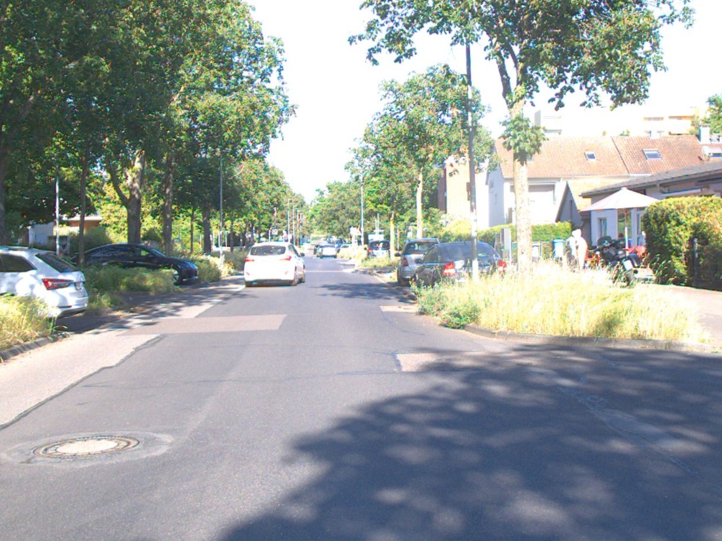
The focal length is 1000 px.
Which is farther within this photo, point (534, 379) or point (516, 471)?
point (534, 379)

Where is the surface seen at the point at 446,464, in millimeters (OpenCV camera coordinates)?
(568, 1227, 6706)

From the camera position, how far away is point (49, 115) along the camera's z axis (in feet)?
75.4

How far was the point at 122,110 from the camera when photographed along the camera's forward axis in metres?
27.5

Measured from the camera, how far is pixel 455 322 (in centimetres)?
1792

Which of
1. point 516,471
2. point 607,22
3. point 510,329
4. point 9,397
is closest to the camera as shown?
point 516,471

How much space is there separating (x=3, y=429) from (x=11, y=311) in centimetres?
717

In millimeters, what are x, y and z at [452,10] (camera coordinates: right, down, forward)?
(1711, -4667, 18777)

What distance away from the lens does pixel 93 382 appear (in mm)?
11067

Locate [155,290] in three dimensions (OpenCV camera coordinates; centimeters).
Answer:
(-628, 59, 3073)

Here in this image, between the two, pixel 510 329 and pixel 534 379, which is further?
pixel 510 329

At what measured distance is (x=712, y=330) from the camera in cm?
1525

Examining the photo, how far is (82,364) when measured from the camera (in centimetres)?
1307

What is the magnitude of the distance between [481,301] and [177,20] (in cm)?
1249

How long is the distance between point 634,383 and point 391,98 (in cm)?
3144

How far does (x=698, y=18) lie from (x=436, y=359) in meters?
10.3

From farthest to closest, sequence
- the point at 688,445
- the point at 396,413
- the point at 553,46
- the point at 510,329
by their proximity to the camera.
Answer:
the point at 553,46, the point at 510,329, the point at 396,413, the point at 688,445

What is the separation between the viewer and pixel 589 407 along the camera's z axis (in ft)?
29.2

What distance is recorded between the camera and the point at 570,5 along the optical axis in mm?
17338

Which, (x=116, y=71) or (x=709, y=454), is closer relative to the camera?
(x=709, y=454)

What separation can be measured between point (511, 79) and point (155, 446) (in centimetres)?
1340

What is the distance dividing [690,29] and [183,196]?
40.3m

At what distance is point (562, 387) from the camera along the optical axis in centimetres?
1007
